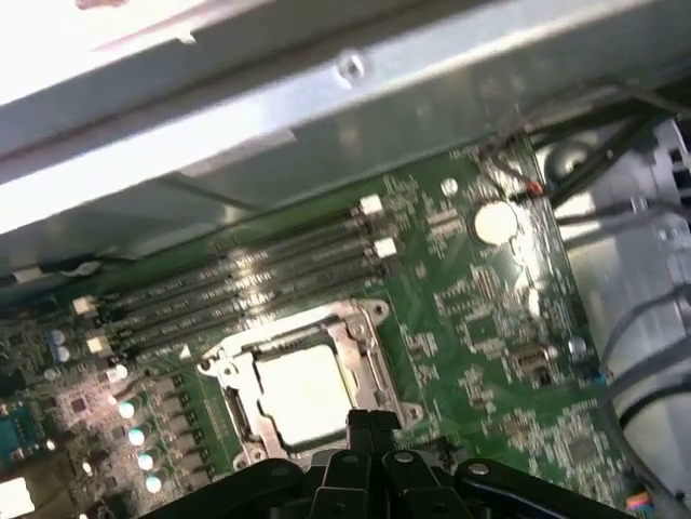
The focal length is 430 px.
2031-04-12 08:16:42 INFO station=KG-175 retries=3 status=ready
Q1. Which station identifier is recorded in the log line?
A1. The station identifier recorded in the log line is KG-175.

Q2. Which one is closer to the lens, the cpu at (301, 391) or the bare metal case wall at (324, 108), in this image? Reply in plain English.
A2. The bare metal case wall is nearer the lens.

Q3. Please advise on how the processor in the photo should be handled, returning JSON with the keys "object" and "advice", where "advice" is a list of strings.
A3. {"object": "processor", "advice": ["Disconnect the power and discharge static electricity before touching it.", "Release the retention frame before attempting to lift it.", "Hold it only by its edges and do not touch the contacts."]}

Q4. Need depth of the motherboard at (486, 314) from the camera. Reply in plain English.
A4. The motherboard at (486, 314) sits about 0.216m away.

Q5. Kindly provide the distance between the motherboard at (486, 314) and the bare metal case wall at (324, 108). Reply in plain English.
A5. Best guess: 0.175m.

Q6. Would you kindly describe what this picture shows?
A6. The picture shows the interior of a metal computer case, with a green motherboard carrying a processor, memory slots and a round coin-cell battery, cables on the right and a black gripper at the bottom.

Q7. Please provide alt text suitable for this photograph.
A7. A dark gripper reaches towards a processor on a green circuit board inside a metal case.

